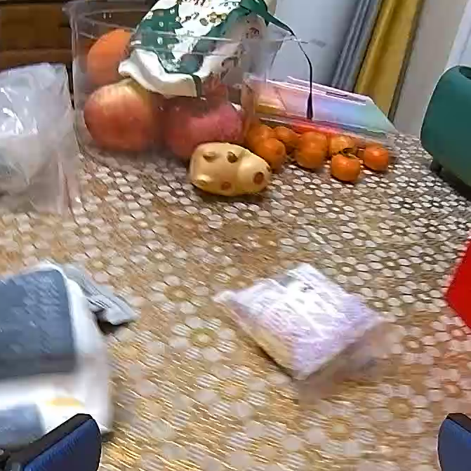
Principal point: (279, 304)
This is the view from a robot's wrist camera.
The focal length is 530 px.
Suppose the camera sits at the origin with axes x right, y down, z forward. Where, in mm, is the pink plastic-wrapped packet?
Answer: (19, 15, 307)
